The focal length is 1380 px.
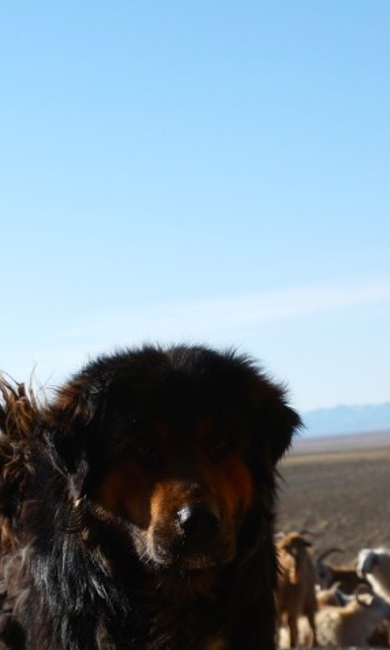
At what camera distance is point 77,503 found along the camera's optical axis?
412cm

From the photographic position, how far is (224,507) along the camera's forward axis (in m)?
3.94

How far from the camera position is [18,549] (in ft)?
15.3

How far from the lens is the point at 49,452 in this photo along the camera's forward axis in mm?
4186

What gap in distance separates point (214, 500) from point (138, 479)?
0.25m

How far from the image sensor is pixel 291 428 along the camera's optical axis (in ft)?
14.4

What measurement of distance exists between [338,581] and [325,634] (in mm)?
3275

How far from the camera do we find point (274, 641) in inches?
166

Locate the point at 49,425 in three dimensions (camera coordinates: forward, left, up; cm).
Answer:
(419, 44, -30)

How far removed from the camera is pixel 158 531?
12.5 feet

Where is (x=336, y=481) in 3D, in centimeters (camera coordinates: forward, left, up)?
(7316, -752, -830)

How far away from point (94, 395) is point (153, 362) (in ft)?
0.71

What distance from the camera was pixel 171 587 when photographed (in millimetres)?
4016

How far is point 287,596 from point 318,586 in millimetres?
4529

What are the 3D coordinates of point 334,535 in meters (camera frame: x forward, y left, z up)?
(40.92, -4.18, -6.29)

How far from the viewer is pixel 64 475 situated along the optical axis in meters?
4.19

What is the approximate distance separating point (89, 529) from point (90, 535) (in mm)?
23

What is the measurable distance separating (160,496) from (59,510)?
47 cm
